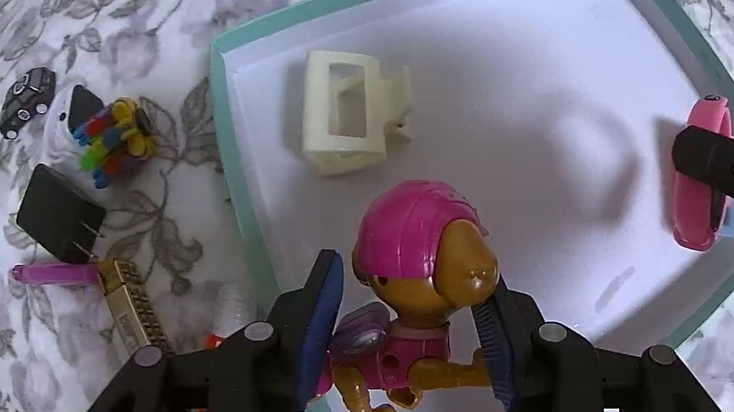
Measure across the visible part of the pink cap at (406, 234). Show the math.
Physical size ~ 3.4 cm
Edge pixels: (359, 271), (459, 194)
Size in the image = sqrt((459 - 359)**2 + (271 - 194)**2) = 126 px
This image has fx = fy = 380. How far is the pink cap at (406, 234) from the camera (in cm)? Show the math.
Distance = focal length * physical size / size in the image = 380 * 3.4 / 126 = 10.3 cm
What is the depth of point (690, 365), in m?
0.141
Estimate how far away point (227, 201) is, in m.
0.173
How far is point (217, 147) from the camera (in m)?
0.183
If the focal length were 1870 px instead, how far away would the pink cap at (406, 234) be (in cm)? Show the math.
Distance = focal length * physical size / size in the image = 1870 * 3.4 / 126 = 50.5 cm
